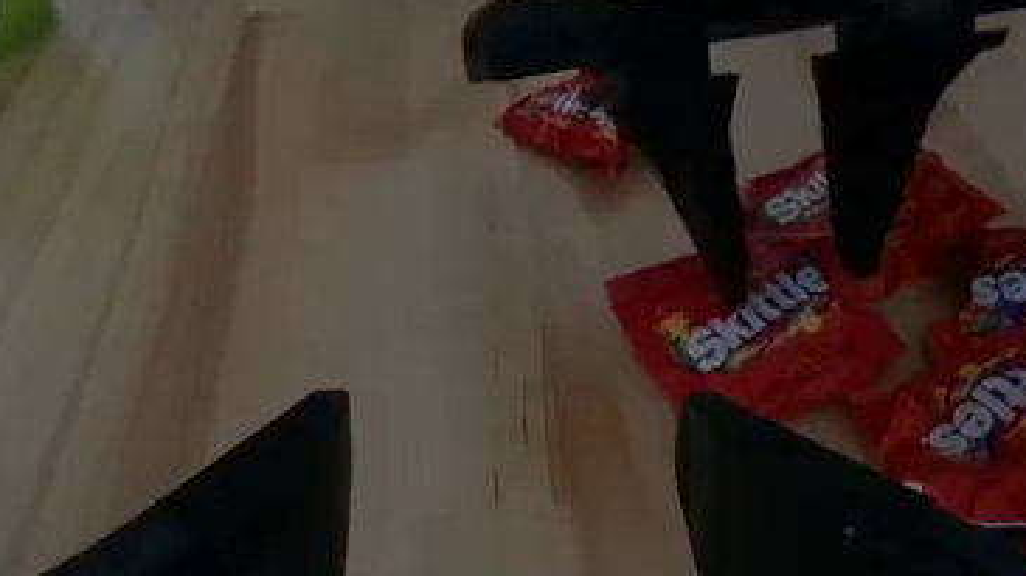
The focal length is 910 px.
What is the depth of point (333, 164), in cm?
39.3
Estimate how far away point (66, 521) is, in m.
0.27
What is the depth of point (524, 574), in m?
0.25
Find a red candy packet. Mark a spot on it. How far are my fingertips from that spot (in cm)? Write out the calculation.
Where the fingertips would meet: pixel (530, 441), depth ≈ 11.0 cm
Red candy packet: pixel (791, 352), depth ≈ 27.6 cm
Ahead = object depth − fingertip depth = 27.6 − 11.0 = 16.6 cm
Right of the fingertips ≈ 9.5 cm
Down from the fingertips ≈ 0.2 cm
Straight-line distance = √(ahead² + right² + down²) = √(16.6² + 9.5² + 0.2²) = 19.1 cm
